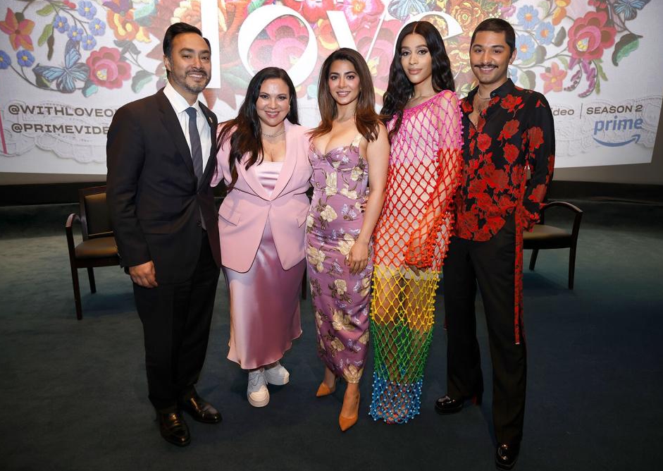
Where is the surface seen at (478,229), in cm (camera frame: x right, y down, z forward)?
(59, -2, 195)

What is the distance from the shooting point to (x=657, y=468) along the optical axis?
2023 millimetres

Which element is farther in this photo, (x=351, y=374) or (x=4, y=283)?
(x=4, y=283)

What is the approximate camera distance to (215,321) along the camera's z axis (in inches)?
139

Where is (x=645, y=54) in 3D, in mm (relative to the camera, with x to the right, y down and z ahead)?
(3716, -2141, 5789)

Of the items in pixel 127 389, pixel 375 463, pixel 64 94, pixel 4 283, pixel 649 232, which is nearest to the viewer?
pixel 375 463

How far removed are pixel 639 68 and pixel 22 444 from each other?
6.87m

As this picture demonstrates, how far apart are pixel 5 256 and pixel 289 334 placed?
3.84 m

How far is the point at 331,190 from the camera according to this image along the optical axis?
2126 mm

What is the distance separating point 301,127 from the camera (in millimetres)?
2306

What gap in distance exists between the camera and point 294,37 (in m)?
5.04

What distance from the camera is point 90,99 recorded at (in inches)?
196

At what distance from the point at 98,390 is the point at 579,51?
5840 millimetres

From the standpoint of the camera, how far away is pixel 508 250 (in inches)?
75.3

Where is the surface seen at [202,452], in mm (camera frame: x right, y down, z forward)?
(-558, 938, 2111)

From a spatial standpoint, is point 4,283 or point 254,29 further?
point 254,29

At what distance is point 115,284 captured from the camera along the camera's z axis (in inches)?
166

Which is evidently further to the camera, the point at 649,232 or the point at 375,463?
the point at 649,232

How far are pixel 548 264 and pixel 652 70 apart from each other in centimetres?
301

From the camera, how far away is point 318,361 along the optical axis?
2.95m

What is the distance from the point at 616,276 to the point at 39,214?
614 centimetres

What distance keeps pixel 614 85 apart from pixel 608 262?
2304 mm

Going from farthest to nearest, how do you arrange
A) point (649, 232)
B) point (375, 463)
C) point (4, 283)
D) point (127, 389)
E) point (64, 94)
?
point (649, 232) > point (64, 94) > point (4, 283) > point (127, 389) > point (375, 463)
